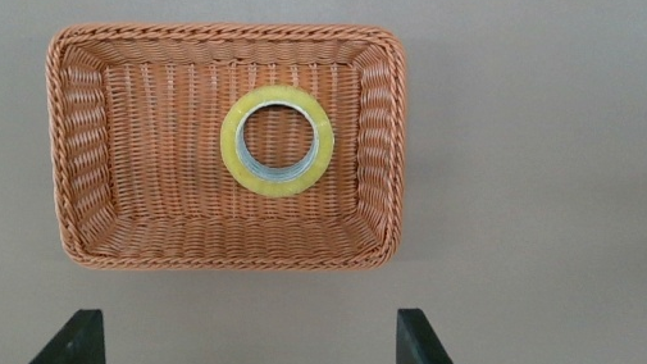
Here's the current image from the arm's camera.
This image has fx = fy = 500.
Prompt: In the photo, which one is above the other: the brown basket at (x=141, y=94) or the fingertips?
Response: the brown basket at (x=141, y=94)

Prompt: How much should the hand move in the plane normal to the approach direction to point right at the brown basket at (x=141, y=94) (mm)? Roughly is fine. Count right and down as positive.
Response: [-142, -71]

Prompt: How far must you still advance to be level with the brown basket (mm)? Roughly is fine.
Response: 375

